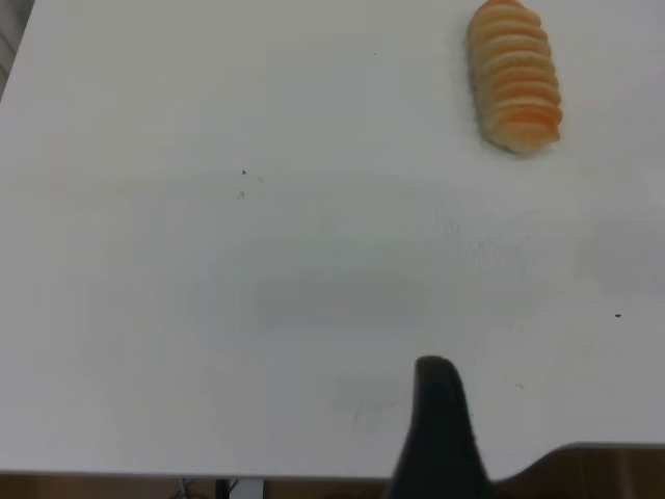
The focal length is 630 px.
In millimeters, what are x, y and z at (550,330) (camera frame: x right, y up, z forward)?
(146, -51, 443)

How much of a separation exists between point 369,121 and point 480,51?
0.107 meters

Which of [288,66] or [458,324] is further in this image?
[288,66]

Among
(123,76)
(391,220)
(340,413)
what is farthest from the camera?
(123,76)

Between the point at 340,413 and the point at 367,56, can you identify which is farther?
the point at 367,56

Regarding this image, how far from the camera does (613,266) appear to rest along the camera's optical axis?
1.529ft

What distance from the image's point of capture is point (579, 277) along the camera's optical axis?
0.462 m

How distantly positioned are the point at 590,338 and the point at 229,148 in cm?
30.5

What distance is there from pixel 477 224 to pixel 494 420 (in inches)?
5.79

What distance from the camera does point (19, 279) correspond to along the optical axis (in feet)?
1.499

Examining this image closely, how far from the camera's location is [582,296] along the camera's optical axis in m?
0.455

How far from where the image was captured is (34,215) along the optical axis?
18.92 inches

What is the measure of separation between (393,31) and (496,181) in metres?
0.173

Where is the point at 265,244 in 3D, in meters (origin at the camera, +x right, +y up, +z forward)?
(-0.055, 0.009, 0.471)

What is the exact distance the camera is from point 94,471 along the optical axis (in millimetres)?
400

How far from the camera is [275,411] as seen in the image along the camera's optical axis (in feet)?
1.362

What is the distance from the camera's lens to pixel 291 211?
484 millimetres

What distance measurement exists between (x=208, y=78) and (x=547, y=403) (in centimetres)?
36.9

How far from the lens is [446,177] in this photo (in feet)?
1.639

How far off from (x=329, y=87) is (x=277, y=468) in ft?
1.015

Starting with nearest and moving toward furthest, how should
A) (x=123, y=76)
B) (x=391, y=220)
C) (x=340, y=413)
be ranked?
(x=340, y=413), (x=391, y=220), (x=123, y=76)

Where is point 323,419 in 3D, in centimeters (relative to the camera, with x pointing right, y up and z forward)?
(-1.0, -10.5, 41.3)

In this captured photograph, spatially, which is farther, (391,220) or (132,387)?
(391,220)
